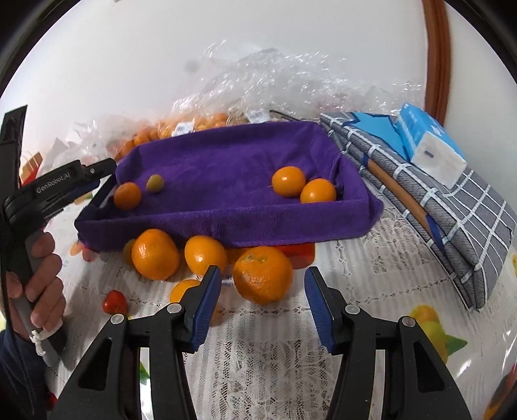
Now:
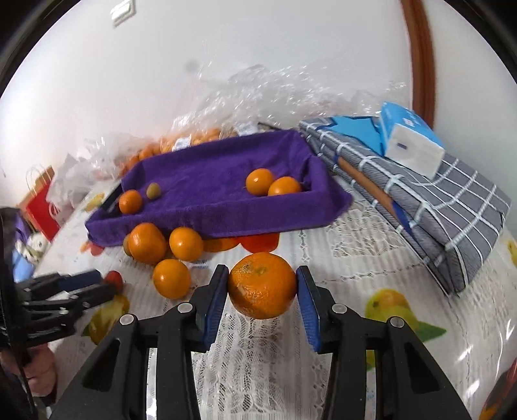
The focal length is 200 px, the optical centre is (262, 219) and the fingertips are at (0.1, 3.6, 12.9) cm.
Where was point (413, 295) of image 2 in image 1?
[441, 310]
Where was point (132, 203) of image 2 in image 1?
[131, 198]
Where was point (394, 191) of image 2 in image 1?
[430, 206]
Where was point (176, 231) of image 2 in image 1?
[194, 240]
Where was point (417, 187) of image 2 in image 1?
[446, 201]
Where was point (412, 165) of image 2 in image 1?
[435, 174]
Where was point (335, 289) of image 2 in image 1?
[377, 307]
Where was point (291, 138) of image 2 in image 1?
[311, 130]
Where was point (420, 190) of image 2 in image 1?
[448, 204]
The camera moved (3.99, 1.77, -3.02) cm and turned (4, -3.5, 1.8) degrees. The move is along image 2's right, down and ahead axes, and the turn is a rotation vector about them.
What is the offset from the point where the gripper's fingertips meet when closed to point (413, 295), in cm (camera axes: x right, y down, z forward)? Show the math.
In image 1: (441, 310)
Lens distortion: too large to triangulate
Depth ≈ 11.9 cm
Right of the camera ≈ 12.3 cm
Down from the camera ≈ 6.2 cm
From the fingertips = (right, down, depth) - fingertips = (12.3, 6.2, 11.9) - (0.1, 3.6, 12.9) = (12.2, 2.6, -1.0) cm
If I closed now, would that point be between the fingertips? no
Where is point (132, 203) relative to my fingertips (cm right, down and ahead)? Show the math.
In image 1: (131, 198)
Lens distortion: too large to triangulate
Depth ≈ 25.1 cm
Right of the camera ≈ -19.2 cm
Down from the camera ≈ -2.4 cm
From the fingertips = (right, down, depth) - fingertips = (-19.2, -2.4, 25.1) - (0.1, 3.6, 12.9) = (-19.3, -6.0, 12.2) cm
If I closed now, would that point be between the fingertips? no
